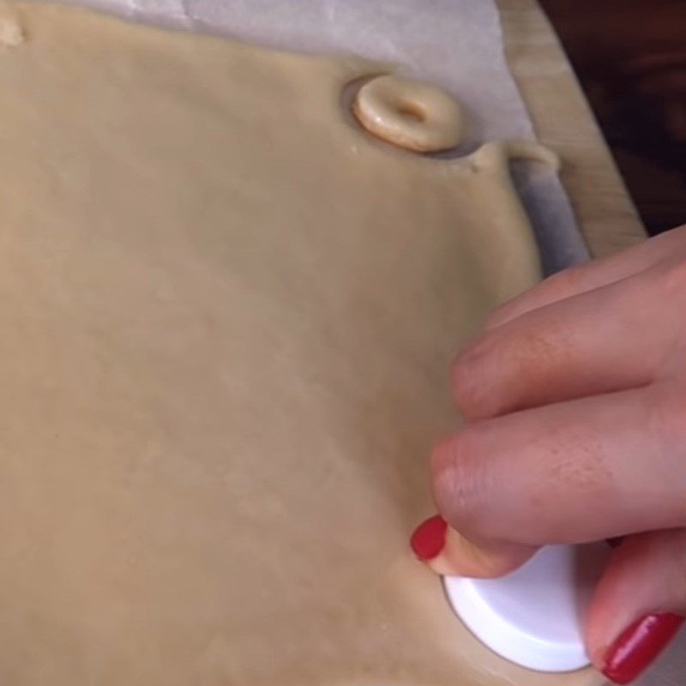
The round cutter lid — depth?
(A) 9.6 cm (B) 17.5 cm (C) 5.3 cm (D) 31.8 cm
(D)
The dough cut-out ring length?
2.4 cm.
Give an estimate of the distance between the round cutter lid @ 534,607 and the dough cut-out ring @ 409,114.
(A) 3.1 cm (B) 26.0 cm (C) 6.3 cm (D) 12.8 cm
(D)
